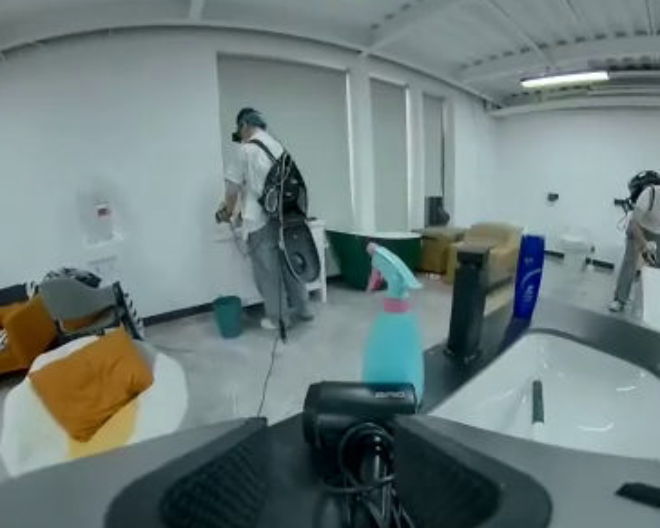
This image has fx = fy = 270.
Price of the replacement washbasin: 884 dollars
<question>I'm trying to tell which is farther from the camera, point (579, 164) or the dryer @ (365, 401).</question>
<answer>point (579, 164)</answer>
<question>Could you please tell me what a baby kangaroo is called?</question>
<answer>A baby kangaroo is called a joey.</answer>
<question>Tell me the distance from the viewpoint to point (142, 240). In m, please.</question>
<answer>about 2.22 m</answer>
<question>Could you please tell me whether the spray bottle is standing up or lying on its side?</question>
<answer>The spray bottle is standing upright.</answer>
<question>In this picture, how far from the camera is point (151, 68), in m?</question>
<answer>about 1.95 m</answer>
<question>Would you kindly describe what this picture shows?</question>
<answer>A wide-angle view of a white-walled room shows a black hair dryer with a bundled cord in the foreground, a spray bottle beside a sink, and two people standing farther back among furniture.</answer>
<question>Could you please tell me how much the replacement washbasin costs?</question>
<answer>884 dollars</answer>
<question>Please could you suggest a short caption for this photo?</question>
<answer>Hair dryer and spray bottle beside a sink</answer>
